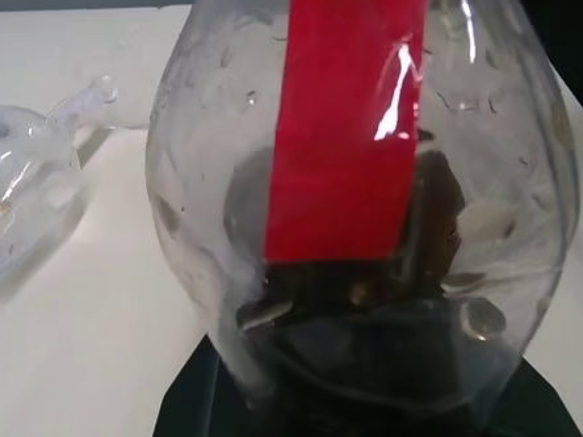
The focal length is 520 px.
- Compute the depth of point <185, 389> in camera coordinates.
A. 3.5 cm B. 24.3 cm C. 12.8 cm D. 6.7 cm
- D. 6.7 cm
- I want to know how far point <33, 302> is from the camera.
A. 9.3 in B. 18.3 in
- A. 9.3 in
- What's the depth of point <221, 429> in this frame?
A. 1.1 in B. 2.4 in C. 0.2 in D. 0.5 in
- B. 2.4 in
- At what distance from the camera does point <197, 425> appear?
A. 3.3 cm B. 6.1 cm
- B. 6.1 cm
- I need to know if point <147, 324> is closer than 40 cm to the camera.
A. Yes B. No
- A. Yes
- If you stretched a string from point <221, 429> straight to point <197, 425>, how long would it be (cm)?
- 0.3 cm
